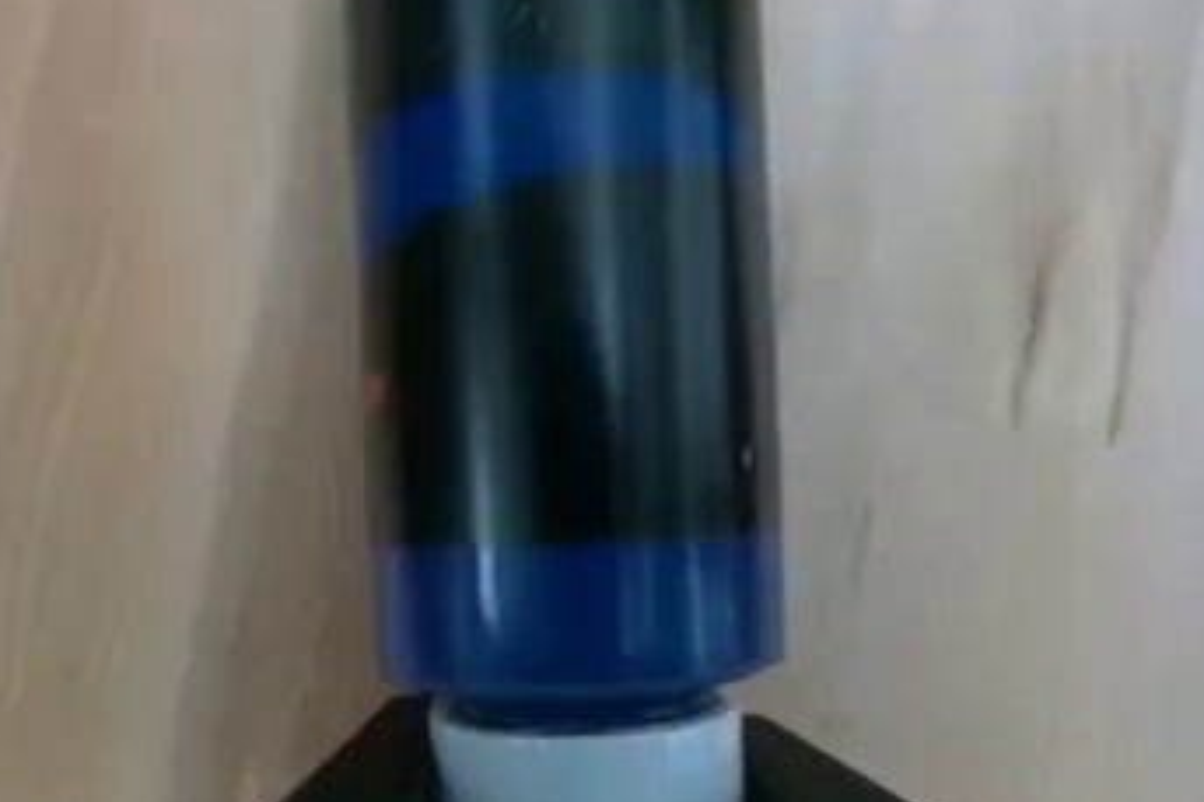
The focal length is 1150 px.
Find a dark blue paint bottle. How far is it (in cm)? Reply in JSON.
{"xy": [551, 36], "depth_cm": 8.3}
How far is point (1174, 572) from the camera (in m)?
0.114
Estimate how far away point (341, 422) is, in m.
0.110
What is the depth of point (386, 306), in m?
0.090
